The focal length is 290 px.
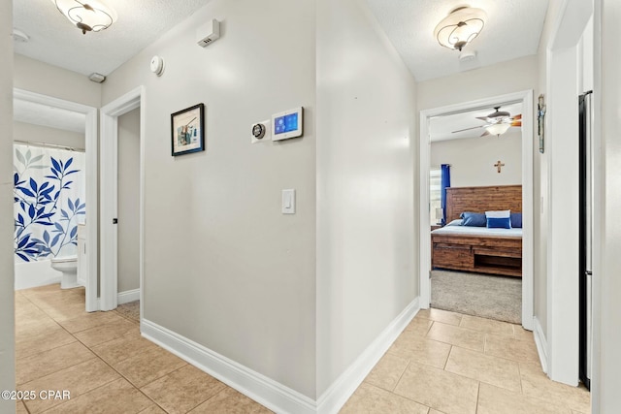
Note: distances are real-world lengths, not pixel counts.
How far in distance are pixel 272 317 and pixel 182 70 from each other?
5.98ft

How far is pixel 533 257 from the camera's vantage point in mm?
2533

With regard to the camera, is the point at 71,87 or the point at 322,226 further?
the point at 71,87

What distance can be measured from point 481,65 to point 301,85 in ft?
7.35

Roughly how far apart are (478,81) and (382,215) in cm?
177

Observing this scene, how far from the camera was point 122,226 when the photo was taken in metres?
3.15

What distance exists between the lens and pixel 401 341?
2.33 metres

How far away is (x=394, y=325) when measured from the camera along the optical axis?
237 cm

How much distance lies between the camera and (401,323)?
2529mm

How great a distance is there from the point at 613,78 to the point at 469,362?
1913mm

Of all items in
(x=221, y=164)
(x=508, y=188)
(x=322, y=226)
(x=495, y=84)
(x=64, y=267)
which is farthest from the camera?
(x=508, y=188)

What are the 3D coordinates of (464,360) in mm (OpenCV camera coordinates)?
(1085, 1081, 2033)

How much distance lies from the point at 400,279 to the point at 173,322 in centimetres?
189

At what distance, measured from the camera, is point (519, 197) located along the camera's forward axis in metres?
5.65

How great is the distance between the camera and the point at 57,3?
175 centimetres

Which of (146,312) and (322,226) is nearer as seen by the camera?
(322,226)

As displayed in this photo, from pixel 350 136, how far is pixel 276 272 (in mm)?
914

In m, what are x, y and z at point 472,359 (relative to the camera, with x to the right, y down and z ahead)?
(1.15, 1.08, 2.05)

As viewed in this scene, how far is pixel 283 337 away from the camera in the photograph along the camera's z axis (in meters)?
1.52

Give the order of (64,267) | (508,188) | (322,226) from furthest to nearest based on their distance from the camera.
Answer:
1. (508,188)
2. (64,267)
3. (322,226)

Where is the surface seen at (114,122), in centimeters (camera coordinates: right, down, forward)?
(-205, -88, 302)

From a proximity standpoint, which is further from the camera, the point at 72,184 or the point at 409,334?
the point at 72,184

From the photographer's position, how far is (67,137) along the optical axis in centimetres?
439
